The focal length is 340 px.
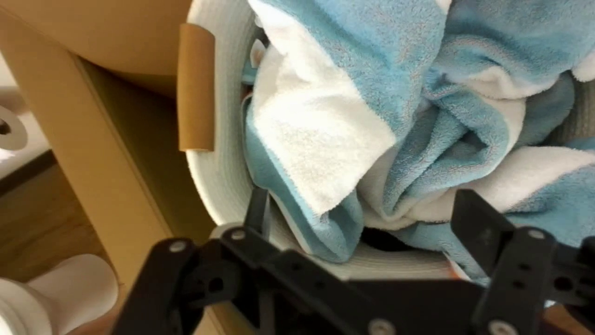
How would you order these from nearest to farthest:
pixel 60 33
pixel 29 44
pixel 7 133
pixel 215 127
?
pixel 215 127, pixel 60 33, pixel 29 44, pixel 7 133

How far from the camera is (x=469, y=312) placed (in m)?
0.084

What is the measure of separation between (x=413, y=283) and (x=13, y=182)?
1.539 metres

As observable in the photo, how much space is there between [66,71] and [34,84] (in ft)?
0.170

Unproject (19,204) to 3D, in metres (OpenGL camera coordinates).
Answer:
(-1.030, -0.131, -1.257)

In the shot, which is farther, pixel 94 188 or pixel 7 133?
pixel 7 133

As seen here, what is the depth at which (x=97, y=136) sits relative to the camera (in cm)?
44.0

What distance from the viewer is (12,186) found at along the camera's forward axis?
1240mm

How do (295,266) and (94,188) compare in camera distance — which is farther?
(94,188)

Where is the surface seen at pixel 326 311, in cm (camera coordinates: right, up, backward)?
(0.6, -3.1, -7.5)

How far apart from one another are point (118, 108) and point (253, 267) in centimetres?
44.9

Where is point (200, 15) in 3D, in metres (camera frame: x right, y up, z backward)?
(-0.088, 0.136, -0.303)

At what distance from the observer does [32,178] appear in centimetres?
124.1

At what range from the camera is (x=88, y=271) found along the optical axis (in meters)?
1.154

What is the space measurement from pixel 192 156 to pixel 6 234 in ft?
4.638

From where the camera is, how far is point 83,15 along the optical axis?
0.380 m

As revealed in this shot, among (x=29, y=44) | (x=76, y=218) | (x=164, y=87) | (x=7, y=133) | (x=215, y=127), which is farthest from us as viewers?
(x=76, y=218)

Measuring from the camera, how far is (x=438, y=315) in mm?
84

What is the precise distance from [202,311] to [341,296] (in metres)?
0.059

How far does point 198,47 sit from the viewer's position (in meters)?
0.304

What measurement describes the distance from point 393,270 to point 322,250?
0.064 meters

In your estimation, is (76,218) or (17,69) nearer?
(17,69)

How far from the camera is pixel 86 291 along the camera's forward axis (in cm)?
109.5
